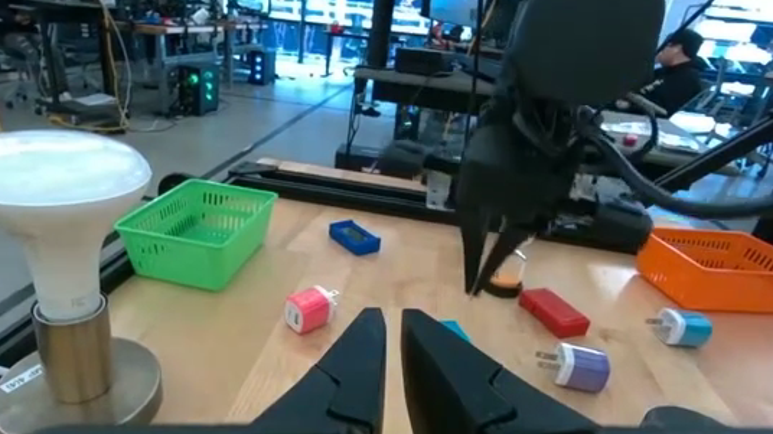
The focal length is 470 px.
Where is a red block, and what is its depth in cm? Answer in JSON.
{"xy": [560, 316], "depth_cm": 43.8}
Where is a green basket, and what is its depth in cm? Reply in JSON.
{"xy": [196, 245], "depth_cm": 41.8}
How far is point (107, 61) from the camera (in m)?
3.56
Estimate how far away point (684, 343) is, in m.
0.43
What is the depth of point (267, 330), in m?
0.40
